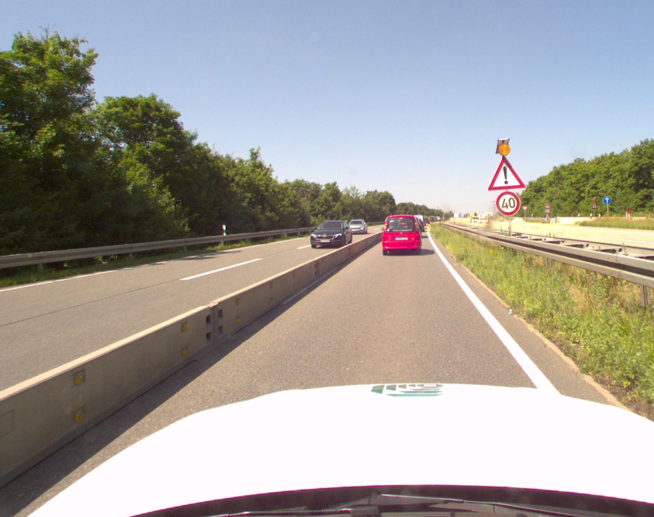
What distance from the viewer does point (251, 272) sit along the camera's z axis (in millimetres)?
13629

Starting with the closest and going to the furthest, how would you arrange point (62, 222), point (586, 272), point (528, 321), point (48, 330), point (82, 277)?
1. point (528, 321)
2. point (586, 272)
3. point (48, 330)
4. point (82, 277)
5. point (62, 222)

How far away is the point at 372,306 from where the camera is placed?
7.72 metres

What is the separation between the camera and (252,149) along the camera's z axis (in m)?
42.1

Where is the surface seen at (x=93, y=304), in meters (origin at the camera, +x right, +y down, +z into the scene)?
(-4.24, 0.79, 9.26)

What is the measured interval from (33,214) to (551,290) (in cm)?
1569

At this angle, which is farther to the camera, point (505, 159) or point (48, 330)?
point (505, 159)

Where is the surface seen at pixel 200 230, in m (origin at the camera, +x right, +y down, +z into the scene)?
(-7.98, -1.90, 30.94)

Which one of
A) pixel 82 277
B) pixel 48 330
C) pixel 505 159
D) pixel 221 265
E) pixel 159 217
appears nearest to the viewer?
pixel 48 330

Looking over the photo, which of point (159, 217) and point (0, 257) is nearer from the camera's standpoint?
point (0, 257)

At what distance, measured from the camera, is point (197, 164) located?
103 ft

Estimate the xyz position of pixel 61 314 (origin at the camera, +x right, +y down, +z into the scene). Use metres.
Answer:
(-4.39, 0.88, 8.51)

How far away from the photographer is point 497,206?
12.4 meters

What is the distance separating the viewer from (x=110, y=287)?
1181 centimetres

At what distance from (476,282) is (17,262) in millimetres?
12088

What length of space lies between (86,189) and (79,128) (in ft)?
8.98

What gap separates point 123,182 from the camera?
20534mm

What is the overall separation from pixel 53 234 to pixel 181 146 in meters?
13.2

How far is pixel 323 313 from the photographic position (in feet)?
24.2

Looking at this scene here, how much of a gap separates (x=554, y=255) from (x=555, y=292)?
5.19ft

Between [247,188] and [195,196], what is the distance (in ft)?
32.3

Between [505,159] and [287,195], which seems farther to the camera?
[287,195]

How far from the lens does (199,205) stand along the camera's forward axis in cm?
2920
